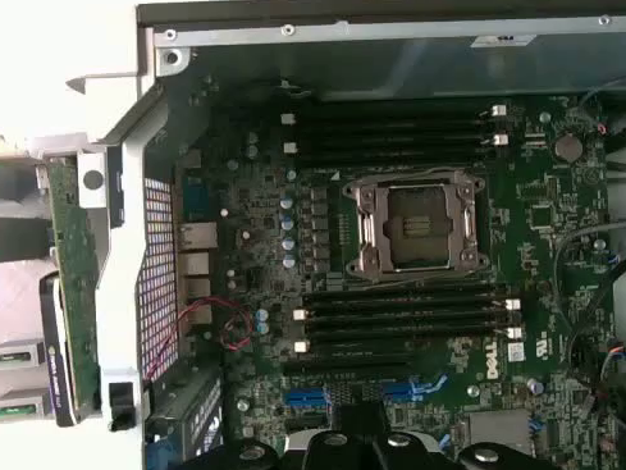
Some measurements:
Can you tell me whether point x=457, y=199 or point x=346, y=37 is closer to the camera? point x=346, y=37
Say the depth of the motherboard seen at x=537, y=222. 36 centimeters
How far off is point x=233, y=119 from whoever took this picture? 36 centimeters
